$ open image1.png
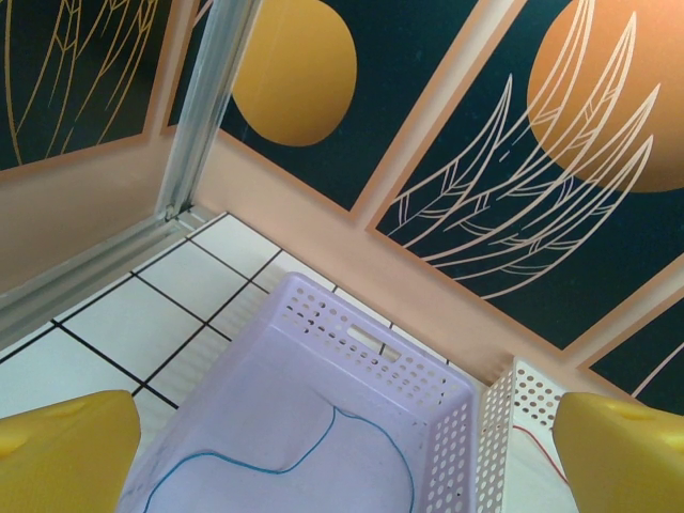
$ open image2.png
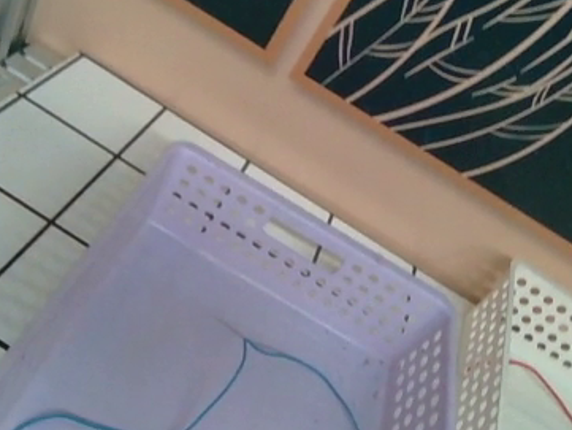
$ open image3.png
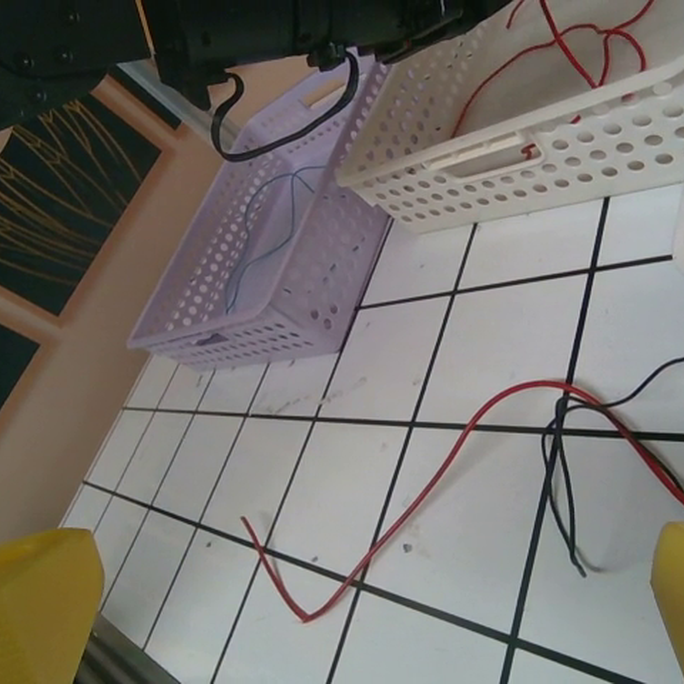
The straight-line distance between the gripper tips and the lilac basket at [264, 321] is 0.340 m.
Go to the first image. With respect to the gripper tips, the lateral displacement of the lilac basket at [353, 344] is 0.012 m right.
